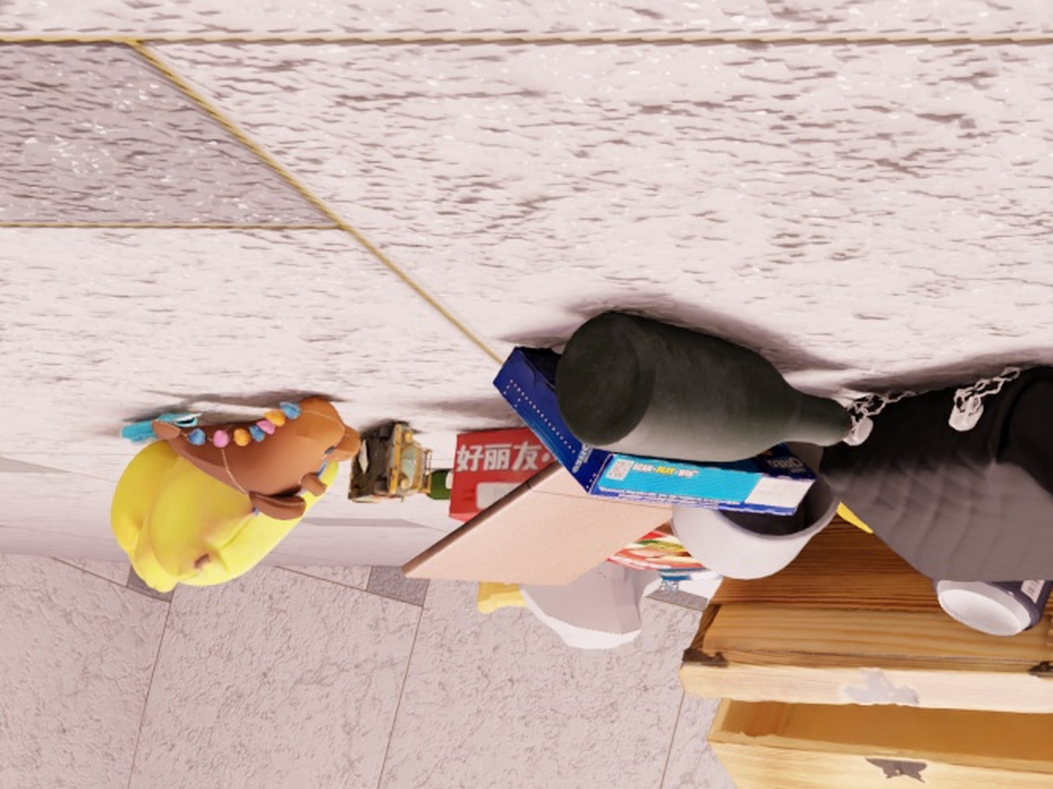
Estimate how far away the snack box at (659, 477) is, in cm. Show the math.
Endpoints: (493, 381), (798, 508)
Real size ~ 15.5 cm
Size in the image = sqrt((798 - 493)**2 + (508 - 381)**2) = 330 px
Focal length ~ 1450 px
Distance = focal length * real size / size in the image = 1450 * 15.5 / 330 = 68.1 cm
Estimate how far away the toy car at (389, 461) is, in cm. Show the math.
Endpoints: (350, 467), (431, 466)
Real size ~ 5.3 cm
Size in the image = sqrt((431 - 350)**2 + (467 - 466)**2) = 81 px
Distance = focal length * real size / size in the image = 1450 * 5.3 / 81 = 94.9 cm
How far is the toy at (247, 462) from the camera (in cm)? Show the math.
Endpoints: (178, 457), (356, 431)
Real size ~ 10.2 cm
Size in the image = sqrt((356 - 178)**2 + (457 - 431)**2) = 180 px
Distance = focal length * real size / size in the image = 1450 * 10.2 / 180 = 82.2 cm
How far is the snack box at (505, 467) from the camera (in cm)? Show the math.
Endpoints: (450, 496), (704, 570)
Real size ~ 18.6 cm
Size in the image = sqrt((704 - 450)**2 + (570 - 496)**2) = 265 px
Distance = focal length * real size / size in the image = 1450 * 18.6 / 265 = 101.8 cm
